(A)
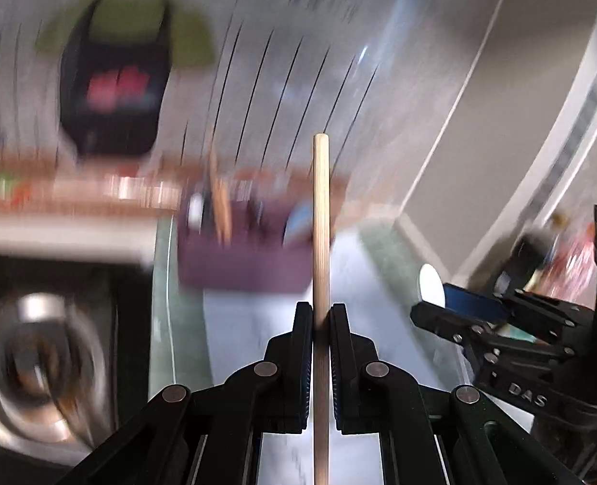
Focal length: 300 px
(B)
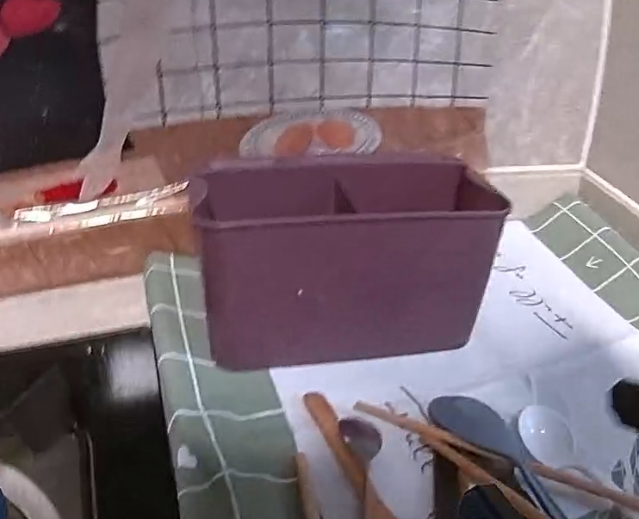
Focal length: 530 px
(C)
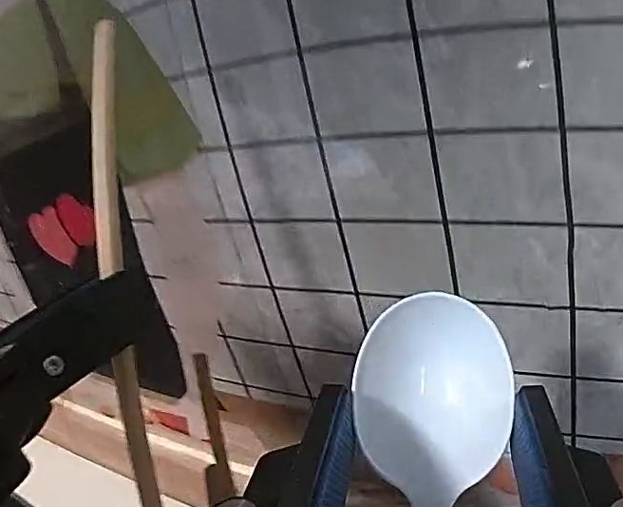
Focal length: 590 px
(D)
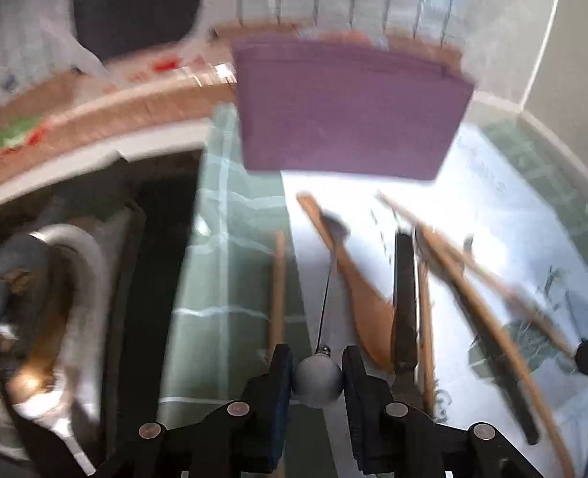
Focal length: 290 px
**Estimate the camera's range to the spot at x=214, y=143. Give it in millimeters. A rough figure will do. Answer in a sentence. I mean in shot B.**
Relative to the camera, the spot at x=214, y=143 sits at a depth of 390 mm.

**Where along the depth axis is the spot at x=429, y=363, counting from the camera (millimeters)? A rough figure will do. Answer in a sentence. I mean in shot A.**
From where the picture was taken, the spot at x=429, y=363 is about 388 mm away.

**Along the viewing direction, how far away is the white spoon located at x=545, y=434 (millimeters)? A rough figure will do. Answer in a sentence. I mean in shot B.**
From where the picture was taken, the white spoon located at x=545, y=434 is about 293 mm away.

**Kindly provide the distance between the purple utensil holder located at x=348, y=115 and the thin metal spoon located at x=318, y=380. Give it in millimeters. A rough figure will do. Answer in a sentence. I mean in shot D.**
The purple utensil holder located at x=348, y=115 and the thin metal spoon located at x=318, y=380 sit about 176 mm from each other.

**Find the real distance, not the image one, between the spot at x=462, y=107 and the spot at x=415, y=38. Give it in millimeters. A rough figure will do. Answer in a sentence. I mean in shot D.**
As the crow flies, the spot at x=462, y=107 to the spot at x=415, y=38 is 169 mm.

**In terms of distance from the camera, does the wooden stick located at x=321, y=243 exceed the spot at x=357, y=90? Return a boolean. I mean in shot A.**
False

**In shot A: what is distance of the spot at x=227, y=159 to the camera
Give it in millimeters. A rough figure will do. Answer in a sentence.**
The spot at x=227, y=159 sits 418 mm from the camera.

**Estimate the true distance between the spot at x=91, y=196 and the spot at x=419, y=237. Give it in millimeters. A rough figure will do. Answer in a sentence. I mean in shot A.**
The straight-line distance between the spot at x=91, y=196 and the spot at x=419, y=237 is 581 mm.

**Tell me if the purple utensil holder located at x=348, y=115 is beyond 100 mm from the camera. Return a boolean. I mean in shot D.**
True

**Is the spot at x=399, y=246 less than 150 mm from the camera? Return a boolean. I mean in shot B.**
False

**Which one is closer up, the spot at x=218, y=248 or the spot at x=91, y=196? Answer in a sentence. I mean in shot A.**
The nearer to the camera, of the spot at x=218, y=248 and the spot at x=91, y=196, is the spot at x=218, y=248.

